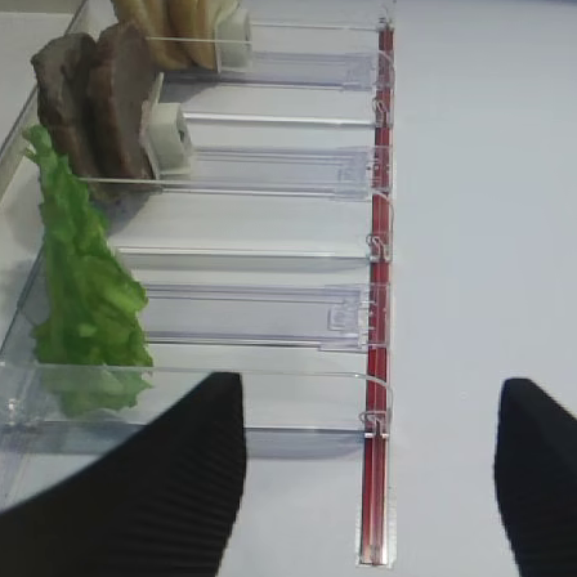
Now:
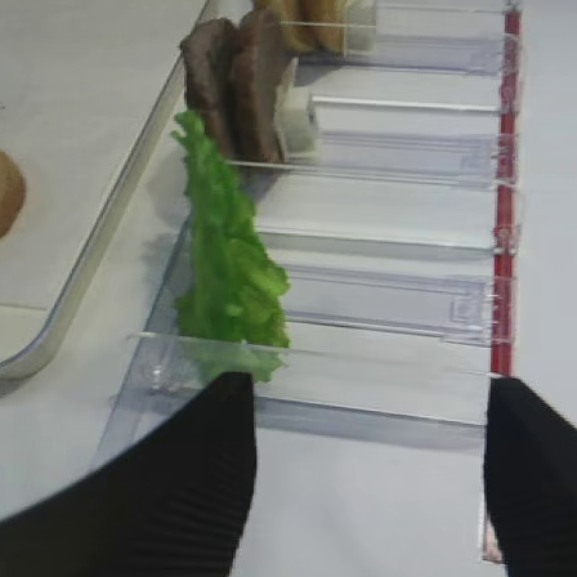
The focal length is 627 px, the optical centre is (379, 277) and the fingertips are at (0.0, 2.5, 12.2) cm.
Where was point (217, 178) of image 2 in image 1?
[65, 192]
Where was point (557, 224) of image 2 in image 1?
[429, 230]
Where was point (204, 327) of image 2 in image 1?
[60, 353]
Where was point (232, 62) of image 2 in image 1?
[89, 76]
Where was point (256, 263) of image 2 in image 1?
[111, 279]
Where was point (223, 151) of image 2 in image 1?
[83, 168]
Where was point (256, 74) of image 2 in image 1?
[116, 88]
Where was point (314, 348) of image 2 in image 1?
[184, 365]
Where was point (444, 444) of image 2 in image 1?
[320, 454]
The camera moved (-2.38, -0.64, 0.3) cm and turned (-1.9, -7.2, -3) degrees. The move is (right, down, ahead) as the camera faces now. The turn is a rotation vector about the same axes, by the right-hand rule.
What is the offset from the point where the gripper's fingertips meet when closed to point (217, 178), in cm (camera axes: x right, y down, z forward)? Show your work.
Match in image 1: (65, 192)
Lens distortion: small
Corrected for the turn = (65, 192) rotated by (1.9, 7.2, 3) degrees = (162, 162)
Disparity in x = 162 - 217 = -55 px
Pixels from centre = 162 - 379 = -217 px
Depth = (focal length · move right - pixels from centre · move ahead) / disparity = (627 · (-2.38) - (-217) · 0.3) / (-55) = (-1492.26 - (-65.1)) / (-55) = -1427.16 / (-55) = 25.9 cm
Right of the camera = (x - centre x) · depth / focal length = (217 - 379) · 25.9 / 627 = -6.7 cm
Down from the camera = (y - centre y) · depth / focal length = (178 - 277) · 25.9 / 627 = -4.1 cm
Offset = (right, down, depth) - fingertips = (-6.7, -4.1, 25.9) - (0.0, 2.5, 12.2) = (-6.7, -6.6, 13.7) cm
Would closing now pinch that exact spot? no
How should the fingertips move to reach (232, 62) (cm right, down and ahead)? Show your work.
Match in image 1: (89, 76)
Lens distortion: small
Corrected for the turn = (89, 76) rotated by (1.9, 7.2, 3) degrees = (188, 50)
Disparity in x = 188 - 232 = -44 px
Pixels from centre = 188 - 379 = -191 px
Depth = (focal length · move right - pixels from centre · move ahead) / disparity = (627 · (-2.38) - (-191) · 0.3) / (-44) = (-1492.26 - (-57.3)) / (-44) = -1434.96 / (-44) = 32.6 cm
Right of the camera = (x - centre x) · depth / focal length = (232 - 379) · 32.6 / 627 = -7.6 cm
Down from the camera = (y - centre y) · depth / focal length = (62 - 277) · 32.6 / 627 = -11.2 cm
Offset = (right, down, depth) - fingertips = (-7.6, -11.2, 32.6) - (0.0, 2.5, 12.2) = (-7.6, -13.7, 20.4) cm
Would closing now pinch that exact spot? no
